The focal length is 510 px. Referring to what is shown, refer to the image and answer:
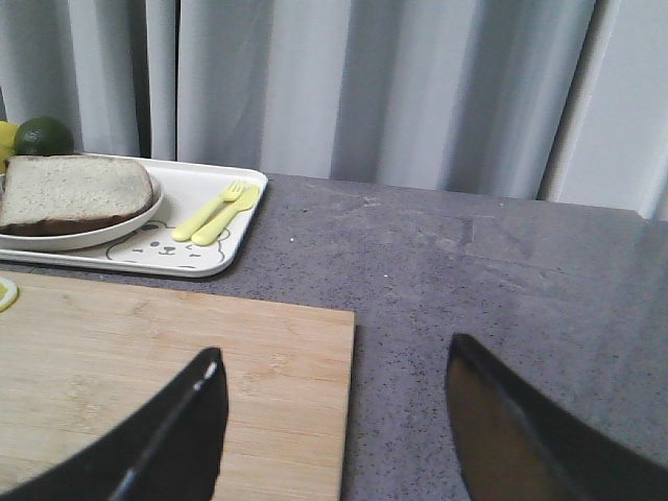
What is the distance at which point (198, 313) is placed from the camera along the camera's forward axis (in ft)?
1.363

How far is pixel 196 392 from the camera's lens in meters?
0.091

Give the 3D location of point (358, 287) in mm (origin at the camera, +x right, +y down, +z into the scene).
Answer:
(27, 47, 497)

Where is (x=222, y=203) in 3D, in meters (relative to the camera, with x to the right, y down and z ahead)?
(-0.130, -0.043, 0.620)

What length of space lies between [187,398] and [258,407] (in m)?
0.260

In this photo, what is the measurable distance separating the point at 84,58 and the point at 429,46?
0.464 m

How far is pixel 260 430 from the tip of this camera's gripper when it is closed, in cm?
22.5

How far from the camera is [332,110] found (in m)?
0.712

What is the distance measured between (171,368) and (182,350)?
19mm

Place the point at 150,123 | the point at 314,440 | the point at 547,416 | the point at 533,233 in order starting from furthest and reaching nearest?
the point at 150,123
the point at 533,233
the point at 314,440
the point at 547,416

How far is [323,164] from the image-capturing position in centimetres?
75.1

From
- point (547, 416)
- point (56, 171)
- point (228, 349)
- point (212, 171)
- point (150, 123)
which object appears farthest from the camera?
point (150, 123)

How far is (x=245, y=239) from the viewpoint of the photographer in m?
0.563

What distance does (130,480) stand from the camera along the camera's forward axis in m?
0.066

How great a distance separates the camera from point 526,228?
0.645 meters

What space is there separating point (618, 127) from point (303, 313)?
1.668ft

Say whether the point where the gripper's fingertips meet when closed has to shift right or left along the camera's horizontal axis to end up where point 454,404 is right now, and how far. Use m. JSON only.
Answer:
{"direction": "right", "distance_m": 0.023}

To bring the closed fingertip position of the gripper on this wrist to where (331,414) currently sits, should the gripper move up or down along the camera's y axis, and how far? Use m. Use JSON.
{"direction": "down", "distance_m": 0.082}

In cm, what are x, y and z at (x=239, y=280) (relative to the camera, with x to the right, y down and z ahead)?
(-8.7, 4.0, 49.2)

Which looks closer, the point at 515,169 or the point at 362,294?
the point at 362,294

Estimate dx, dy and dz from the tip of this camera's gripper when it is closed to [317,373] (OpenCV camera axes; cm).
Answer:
(-1.2, 6.4, 25.0)

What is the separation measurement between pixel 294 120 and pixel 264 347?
1.427 feet

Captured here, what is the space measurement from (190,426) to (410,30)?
66.9 centimetres

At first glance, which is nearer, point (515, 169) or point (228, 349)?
point (228, 349)

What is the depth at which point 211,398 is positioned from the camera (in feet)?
0.317

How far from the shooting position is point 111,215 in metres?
0.506

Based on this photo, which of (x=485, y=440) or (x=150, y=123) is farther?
(x=150, y=123)
